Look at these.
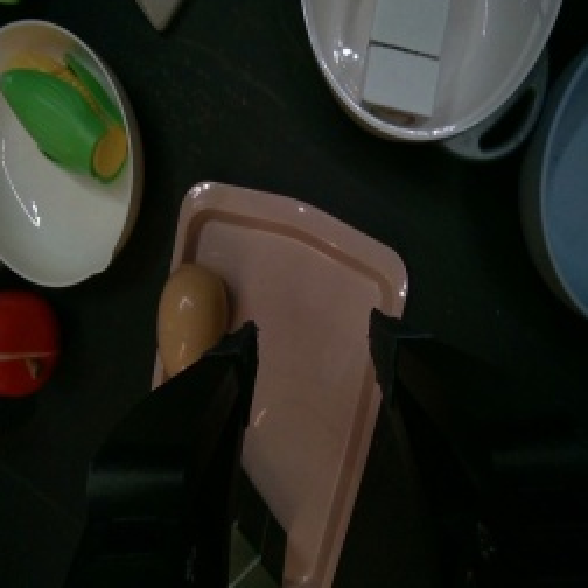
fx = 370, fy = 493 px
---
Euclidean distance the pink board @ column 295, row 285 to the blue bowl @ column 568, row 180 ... 176 mm.
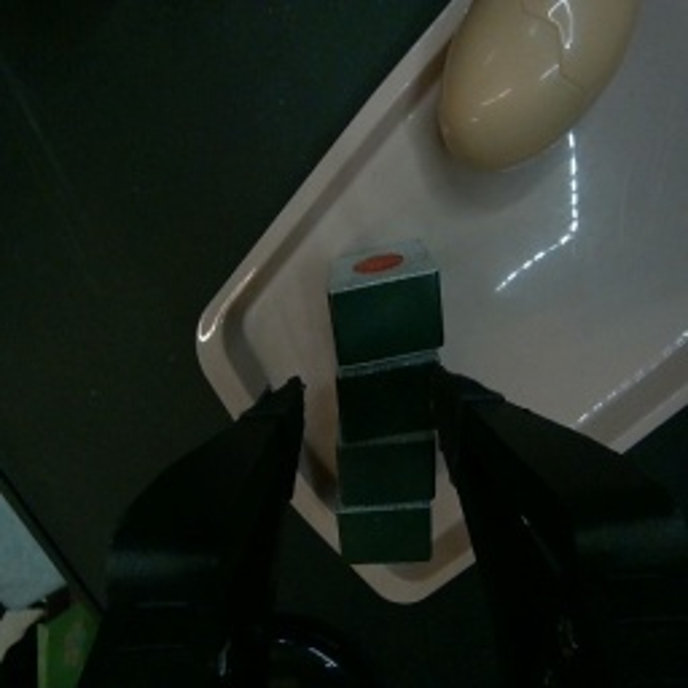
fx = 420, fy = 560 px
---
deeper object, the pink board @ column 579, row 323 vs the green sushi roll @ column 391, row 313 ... The pink board.
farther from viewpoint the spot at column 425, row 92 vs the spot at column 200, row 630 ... The spot at column 425, row 92.
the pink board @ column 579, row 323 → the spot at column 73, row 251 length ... 221 mm.
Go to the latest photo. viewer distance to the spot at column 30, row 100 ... 171 mm.
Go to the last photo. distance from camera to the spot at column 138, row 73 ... 166 mm.
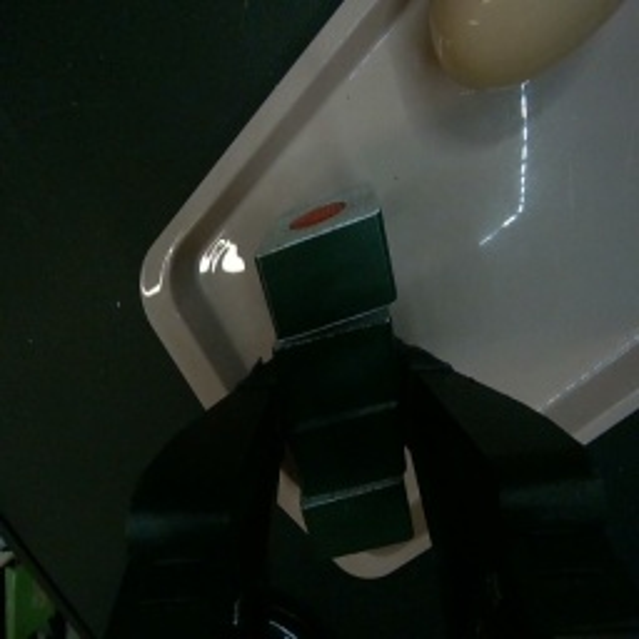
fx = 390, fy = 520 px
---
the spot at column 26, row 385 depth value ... 177 mm.
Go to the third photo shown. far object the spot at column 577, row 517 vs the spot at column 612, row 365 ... The spot at column 612, row 365.
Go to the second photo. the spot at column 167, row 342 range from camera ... 194 mm.
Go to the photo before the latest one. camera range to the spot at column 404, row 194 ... 168 mm.
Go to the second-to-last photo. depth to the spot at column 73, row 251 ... 186 mm.
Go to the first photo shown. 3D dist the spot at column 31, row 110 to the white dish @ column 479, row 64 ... 262 mm.
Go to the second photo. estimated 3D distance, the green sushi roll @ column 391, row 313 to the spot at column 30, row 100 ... 162 mm.
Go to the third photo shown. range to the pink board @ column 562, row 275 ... 150 mm.
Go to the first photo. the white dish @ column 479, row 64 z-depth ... 203 mm.
